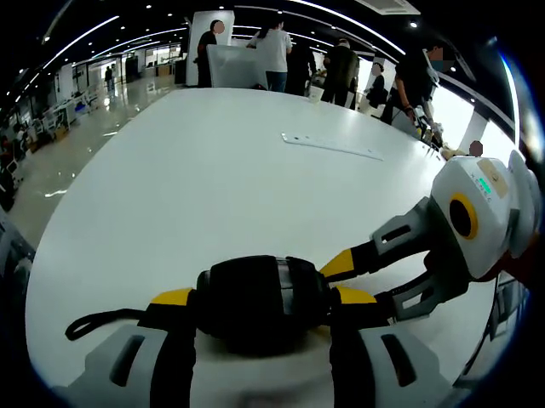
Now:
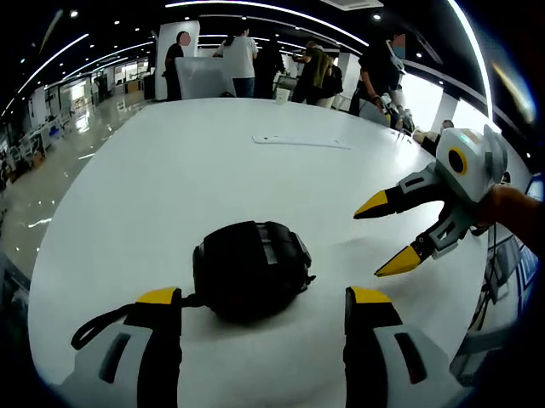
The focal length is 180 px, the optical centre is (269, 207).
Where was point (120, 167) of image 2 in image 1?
[138, 153]
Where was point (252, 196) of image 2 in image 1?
[274, 204]
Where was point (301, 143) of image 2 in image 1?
[331, 148]
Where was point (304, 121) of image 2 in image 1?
[336, 124]
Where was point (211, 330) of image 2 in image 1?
[211, 345]
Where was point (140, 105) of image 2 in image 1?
[170, 89]
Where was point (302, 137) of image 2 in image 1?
[333, 141]
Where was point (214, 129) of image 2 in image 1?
[241, 122]
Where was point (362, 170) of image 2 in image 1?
[391, 186]
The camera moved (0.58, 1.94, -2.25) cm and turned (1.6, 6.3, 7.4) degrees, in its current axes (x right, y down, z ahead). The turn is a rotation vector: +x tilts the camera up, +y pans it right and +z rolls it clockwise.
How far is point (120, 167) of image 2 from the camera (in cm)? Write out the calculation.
Same point in image 1: (138, 153)
Lens distortion: too large to triangulate
Depth by eye ≈ 28.7 cm
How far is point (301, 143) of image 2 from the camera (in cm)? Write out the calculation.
Same point in image 1: (331, 148)
Lens distortion: too large to triangulate
Depth by eye ≈ 45.7 cm
